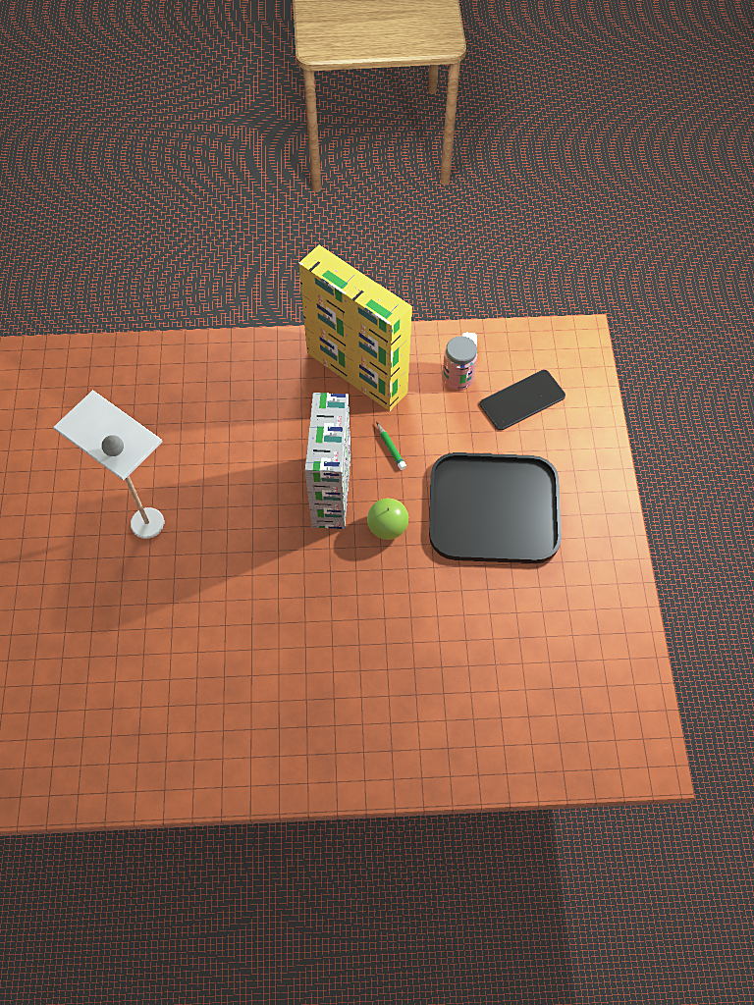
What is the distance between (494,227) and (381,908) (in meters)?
1.867

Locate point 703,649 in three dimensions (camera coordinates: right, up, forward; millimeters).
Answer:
(759, -341, 2400)

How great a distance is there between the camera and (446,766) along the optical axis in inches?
65.30

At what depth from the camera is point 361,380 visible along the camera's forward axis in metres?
1.947

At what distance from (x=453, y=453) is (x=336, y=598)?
1.148 feet

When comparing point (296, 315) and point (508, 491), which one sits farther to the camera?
point (296, 315)

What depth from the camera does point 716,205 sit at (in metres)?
3.018

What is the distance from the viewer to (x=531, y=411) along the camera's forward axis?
195.5 centimetres

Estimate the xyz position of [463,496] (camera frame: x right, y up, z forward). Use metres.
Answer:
(0.158, 0.012, 1.878)

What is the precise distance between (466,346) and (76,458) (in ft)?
2.471

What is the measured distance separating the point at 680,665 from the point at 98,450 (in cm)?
146.4

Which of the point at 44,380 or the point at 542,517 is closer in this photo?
the point at 542,517

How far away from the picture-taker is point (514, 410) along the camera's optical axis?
1.956m

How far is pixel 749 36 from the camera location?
3346mm

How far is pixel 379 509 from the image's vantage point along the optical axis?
5.890ft

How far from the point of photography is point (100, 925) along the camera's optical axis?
2126 mm

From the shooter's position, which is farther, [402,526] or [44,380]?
[44,380]
